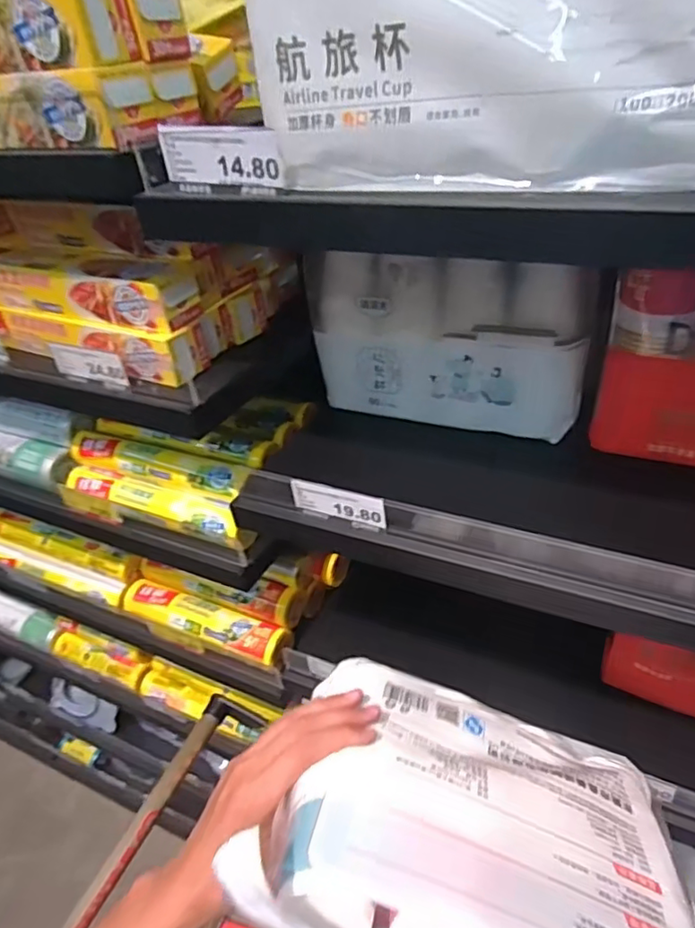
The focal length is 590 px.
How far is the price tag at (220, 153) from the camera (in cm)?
38.2
